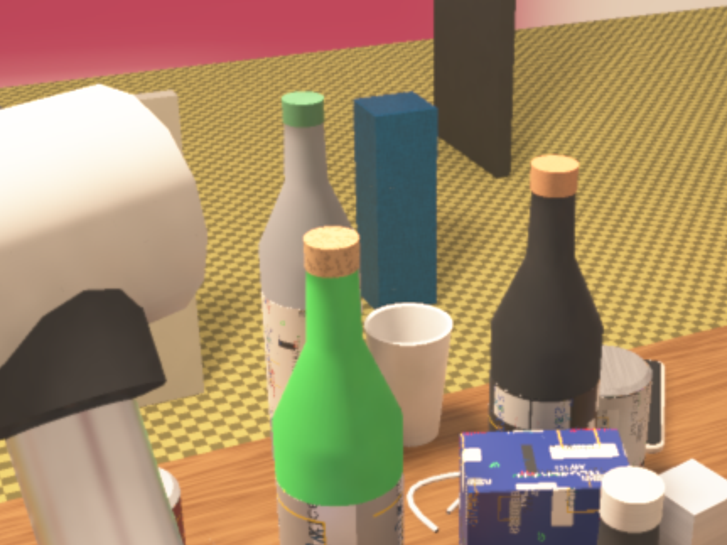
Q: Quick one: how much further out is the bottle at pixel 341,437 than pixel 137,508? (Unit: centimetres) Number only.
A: 23.2
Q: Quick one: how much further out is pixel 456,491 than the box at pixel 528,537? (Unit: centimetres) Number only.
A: 24.2
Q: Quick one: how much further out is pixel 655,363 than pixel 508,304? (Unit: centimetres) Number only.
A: 32.0
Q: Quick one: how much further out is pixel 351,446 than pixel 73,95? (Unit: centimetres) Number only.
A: 19.4
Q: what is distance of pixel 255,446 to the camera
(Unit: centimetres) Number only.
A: 105.7
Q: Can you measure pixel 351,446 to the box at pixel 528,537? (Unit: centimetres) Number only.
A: 12.7
